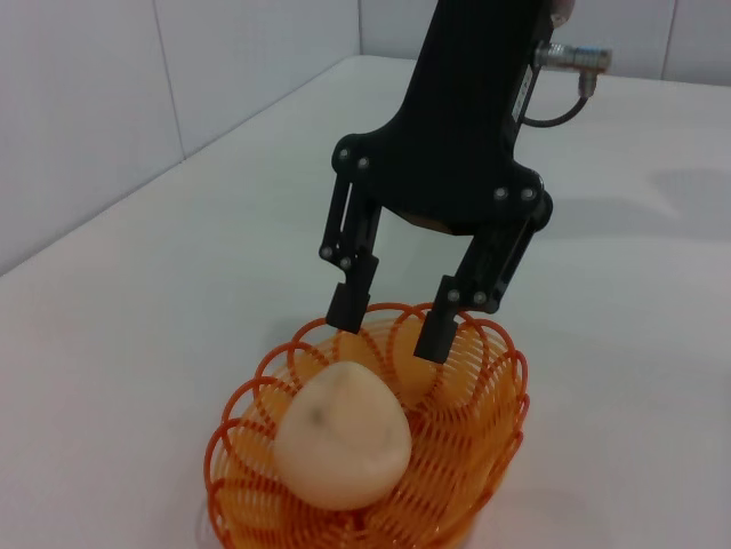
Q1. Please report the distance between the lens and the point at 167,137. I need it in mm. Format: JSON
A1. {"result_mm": 637}

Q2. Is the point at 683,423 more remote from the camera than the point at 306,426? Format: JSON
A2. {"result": true}

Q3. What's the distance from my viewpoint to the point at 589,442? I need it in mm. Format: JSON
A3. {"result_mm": 362}

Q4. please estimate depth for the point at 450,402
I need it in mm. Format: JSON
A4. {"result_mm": 365}

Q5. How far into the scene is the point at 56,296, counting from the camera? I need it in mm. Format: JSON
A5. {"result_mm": 486}

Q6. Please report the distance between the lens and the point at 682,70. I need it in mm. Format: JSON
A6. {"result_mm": 818}

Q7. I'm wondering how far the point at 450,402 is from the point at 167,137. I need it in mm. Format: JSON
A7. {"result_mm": 400}

